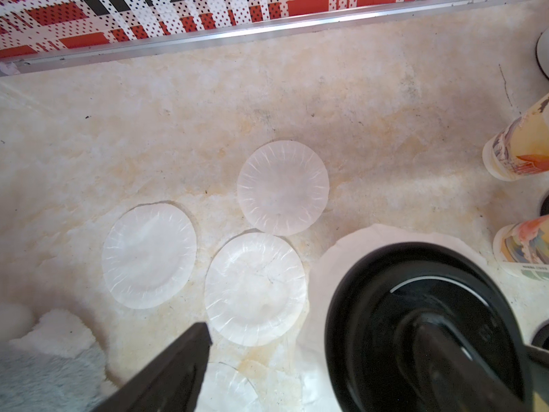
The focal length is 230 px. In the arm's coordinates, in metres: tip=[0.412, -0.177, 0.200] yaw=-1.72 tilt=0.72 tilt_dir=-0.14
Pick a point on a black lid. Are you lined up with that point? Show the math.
Black lid: pixel (374, 309)
Where the gripper would land, going straight down: (309, 324)
Offset right in the image ≈ 0.027 m
Offset up in the image ≈ 0.009 m
Image right, in the arm's axes = (cos(yaw), sin(yaw)) = (cos(-1.72), sin(-1.72)) = (-0.149, -0.989)
Image up, in the arm's axes = (-sin(yaw), cos(yaw)) = (0.989, -0.149)
Move = offset right × image right + offset up × image up = 0.027 × (-0.149, -0.989) + 0.009 × (0.989, -0.149) = (0.005, -0.028) m
Goal = tip + move = (0.412, -0.177) + (0.005, -0.028) = (0.417, -0.205) m
Distance to move = √(0.005² + (-0.028)²) = 0.028 m
Lined up (within 0.02 m)? 0.028 ≥ 0.02, so no
